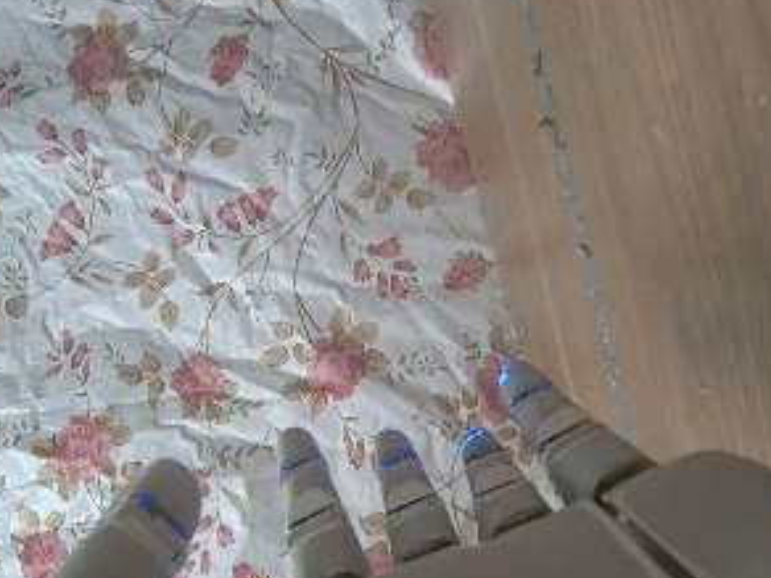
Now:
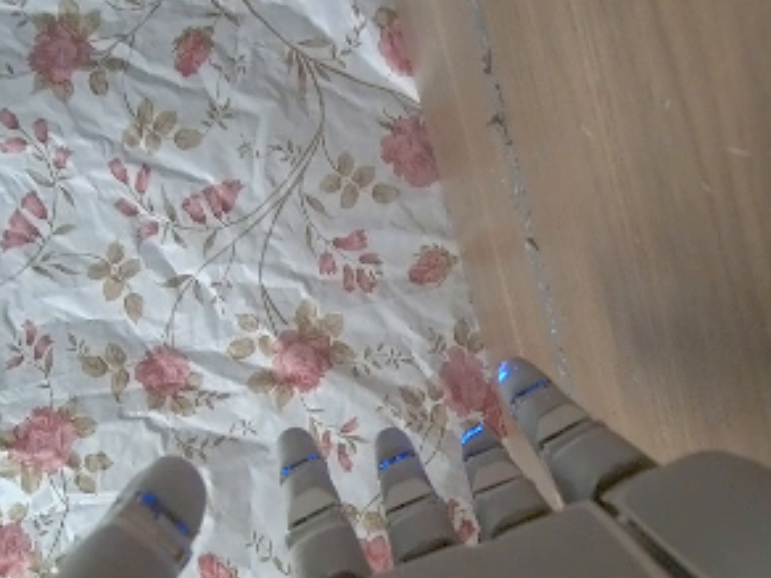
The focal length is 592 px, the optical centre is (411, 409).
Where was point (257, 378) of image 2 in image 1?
[291, 386]
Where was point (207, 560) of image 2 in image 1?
[241, 570]
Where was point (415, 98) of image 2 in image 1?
[450, 102]
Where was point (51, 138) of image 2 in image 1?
[89, 148]
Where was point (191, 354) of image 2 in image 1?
[226, 363]
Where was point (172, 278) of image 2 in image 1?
[207, 286]
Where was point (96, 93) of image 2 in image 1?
[133, 103]
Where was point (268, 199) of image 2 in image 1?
[302, 206]
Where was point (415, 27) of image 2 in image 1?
[453, 30]
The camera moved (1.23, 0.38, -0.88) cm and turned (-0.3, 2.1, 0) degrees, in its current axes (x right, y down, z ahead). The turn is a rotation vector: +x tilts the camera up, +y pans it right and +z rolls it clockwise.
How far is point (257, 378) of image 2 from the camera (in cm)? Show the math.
In image 1: (291, 386)
Lens distortion: small
Without the rotation = (291, 386) rotated by (0.3, -2.1, 0) degrees = (268, 383)
Disparity in x = 268 - 257 = 11 px
Pixels from centre = 268 - 411 = -143 px
Depth = (focal length · move right - pixels from centre · move ahead) / disparity = (592 · 1.23 - (-143) · (-0.88)) / 11 = (728.16 - 125.84) / 11 = 602.32 / 11 = 54.8 cm
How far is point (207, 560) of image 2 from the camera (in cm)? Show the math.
In image 1: (241, 570)
Lens distortion: small, but non-square pixels can throw off triangulation
Depth by eye ≈ 54.0 cm
